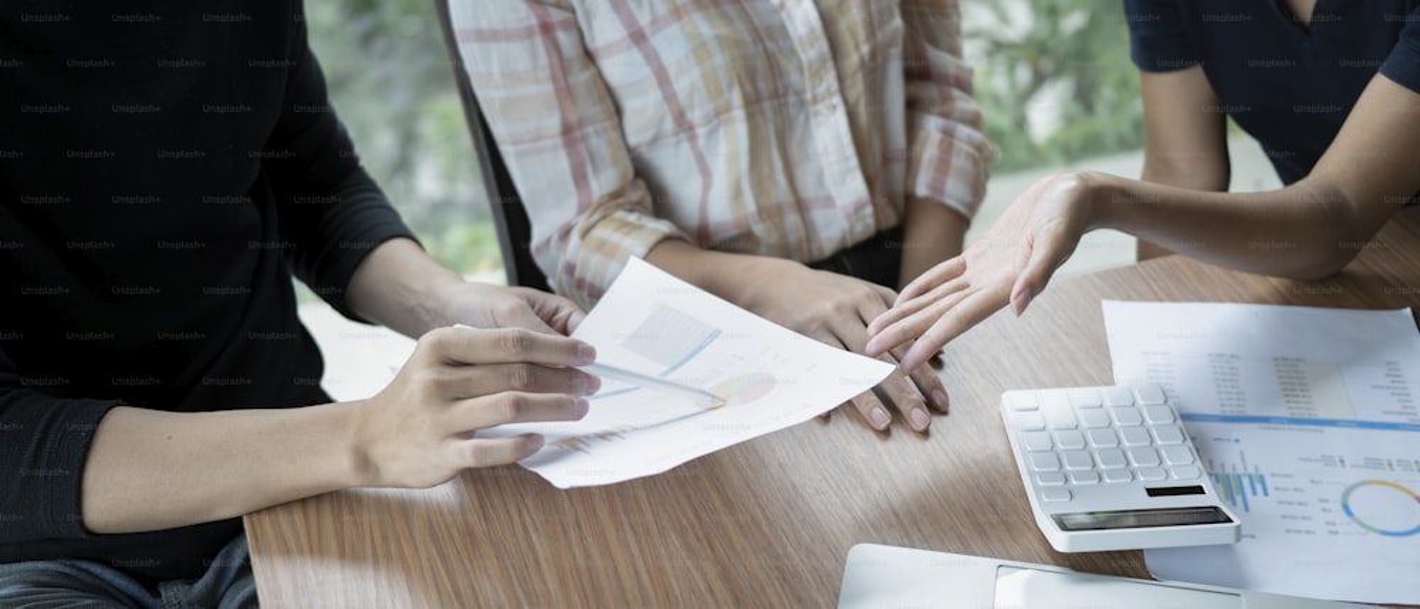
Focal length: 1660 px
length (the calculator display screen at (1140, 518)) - 9.0 cm
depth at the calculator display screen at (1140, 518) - 87.0 cm
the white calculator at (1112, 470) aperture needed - 10.1 cm
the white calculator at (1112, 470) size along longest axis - 14.7 cm
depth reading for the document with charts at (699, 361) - 98.6 cm
